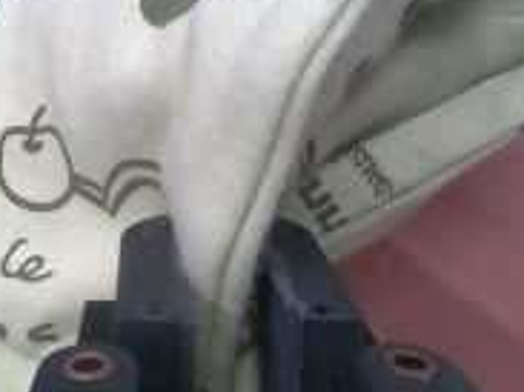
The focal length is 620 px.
Euclidean the surface at (10,232)–the cloth located at (164,104) - 0.047m
Euclidean the surface at (311,56)–the surface at (493,21) - 0.060m
Euclidean the surface at (27,161)–the surface at (461,72) - 0.086m
Euclidean the surface at (445,15)–the surface at (104,187) - 0.070m
the surface at (445,15) vs the cloth located at (164,104) nearer - The cloth located at (164,104)
depth of the surface at (311,56) - 0.079m
depth at the surface at (104,187) - 0.112m
the surface at (10,232) camera depth - 0.119m
